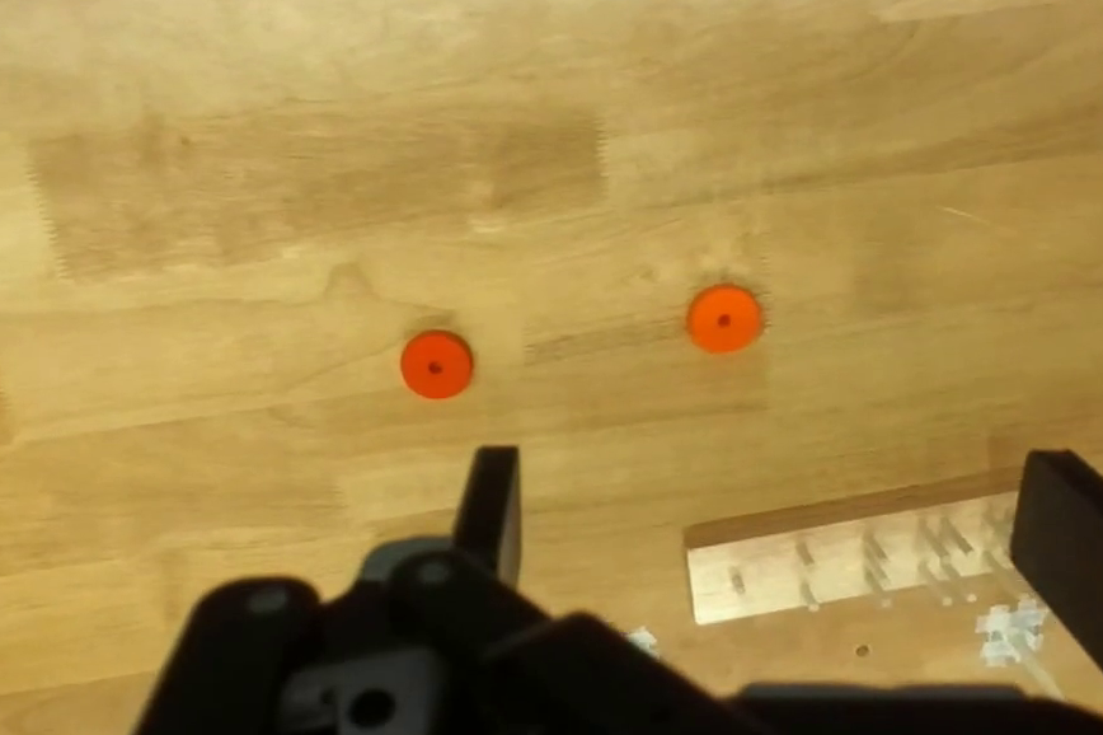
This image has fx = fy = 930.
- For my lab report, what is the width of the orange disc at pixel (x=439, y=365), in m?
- I'd estimate 0.037 meters.
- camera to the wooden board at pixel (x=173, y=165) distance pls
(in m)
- I'd estimate 0.455 meters.
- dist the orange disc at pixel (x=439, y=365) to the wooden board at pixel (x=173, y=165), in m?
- My estimate is 0.161 meters.
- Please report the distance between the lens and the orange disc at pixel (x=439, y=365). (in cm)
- Looks like 49.4 centimeters.
